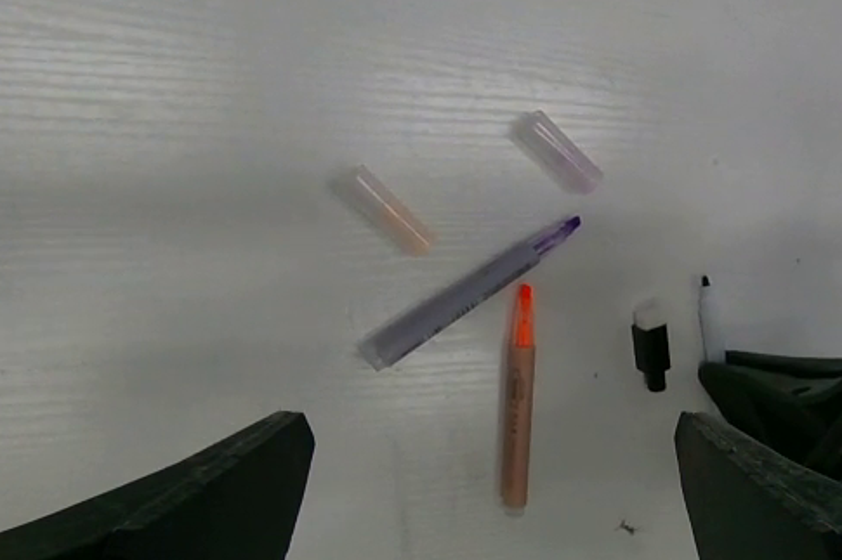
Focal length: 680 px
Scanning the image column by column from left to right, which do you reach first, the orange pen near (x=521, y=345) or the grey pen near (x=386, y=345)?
the grey pen
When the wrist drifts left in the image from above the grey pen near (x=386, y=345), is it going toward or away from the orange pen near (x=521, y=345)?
away from
